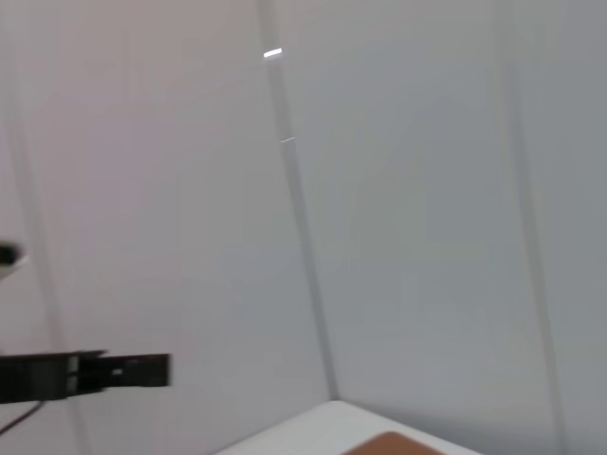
The z-distance from the camera to point (326, 352) is 83.3 centimeters.
When point (506, 105) and point (330, 424) are compared by distance to the camera, the closer is point (506, 105).
The camera is separated from point (292, 324) by 83.0 centimeters.
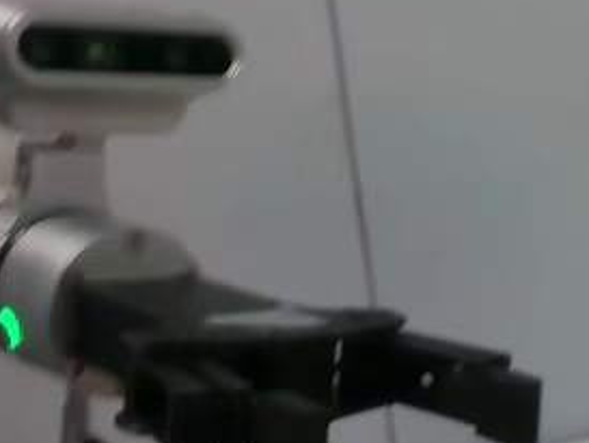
The z-distance from the camera to point (303, 282) is 101.0 centimeters.
When point (46, 312) and point (370, 68) are compared by distance to the camera, the closer is point (46, 312).
The camera is separated from point (391, 70) by 98.2 centimeters.
